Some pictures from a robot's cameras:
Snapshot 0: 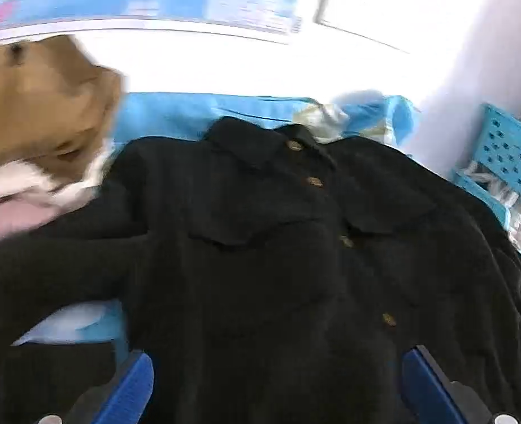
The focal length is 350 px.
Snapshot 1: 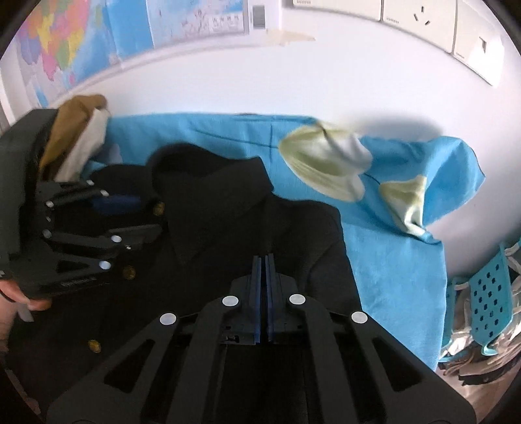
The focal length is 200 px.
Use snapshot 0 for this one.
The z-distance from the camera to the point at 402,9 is 529 mm.
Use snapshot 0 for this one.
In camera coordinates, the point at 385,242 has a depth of 352 mm.
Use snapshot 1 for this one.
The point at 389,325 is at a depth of 118 mm.
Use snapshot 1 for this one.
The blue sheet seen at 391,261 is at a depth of 155 mm.
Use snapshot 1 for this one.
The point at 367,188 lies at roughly 217 mm from the camera.
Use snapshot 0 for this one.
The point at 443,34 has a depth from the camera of 597 mm.
